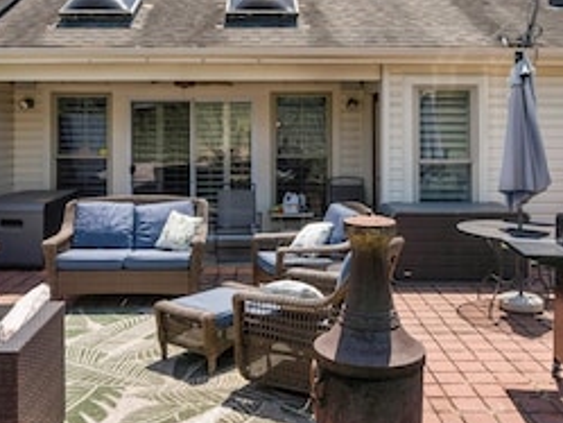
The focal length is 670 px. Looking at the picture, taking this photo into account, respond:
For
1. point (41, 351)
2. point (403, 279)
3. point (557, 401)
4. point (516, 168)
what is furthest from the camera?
point (403, 279)

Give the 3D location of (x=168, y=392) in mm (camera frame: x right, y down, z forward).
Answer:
(-797, 1236, 4954)

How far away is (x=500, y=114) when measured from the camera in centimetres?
834

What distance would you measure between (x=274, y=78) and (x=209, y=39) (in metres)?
0.97

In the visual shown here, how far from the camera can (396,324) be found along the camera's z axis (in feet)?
10.7

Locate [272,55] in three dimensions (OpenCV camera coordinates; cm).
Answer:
(-11, -192, 795)

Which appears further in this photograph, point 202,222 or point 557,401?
point 202,222

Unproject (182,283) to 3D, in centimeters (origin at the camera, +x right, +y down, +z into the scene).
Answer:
(-99, 68, 685)

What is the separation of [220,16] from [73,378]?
17.6ft

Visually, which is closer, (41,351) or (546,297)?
(41,351)

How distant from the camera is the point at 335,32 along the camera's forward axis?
8.37 metres

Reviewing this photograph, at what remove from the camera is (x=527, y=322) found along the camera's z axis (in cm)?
654

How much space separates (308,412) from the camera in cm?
465

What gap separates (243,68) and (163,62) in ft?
3.22

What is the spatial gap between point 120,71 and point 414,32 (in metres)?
3.77

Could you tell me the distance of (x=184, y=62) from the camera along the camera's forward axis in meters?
8.07

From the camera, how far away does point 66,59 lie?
8009 millimetres

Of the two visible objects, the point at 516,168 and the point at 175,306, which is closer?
the point at 175,306

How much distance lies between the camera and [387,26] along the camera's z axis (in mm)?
8530

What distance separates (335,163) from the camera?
10106 mm

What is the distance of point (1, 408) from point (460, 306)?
472 cm

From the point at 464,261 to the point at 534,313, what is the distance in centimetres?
135

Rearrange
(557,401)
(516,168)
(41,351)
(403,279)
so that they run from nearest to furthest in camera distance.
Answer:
(41,351) → (557,401) → (516,168) → (403,279)
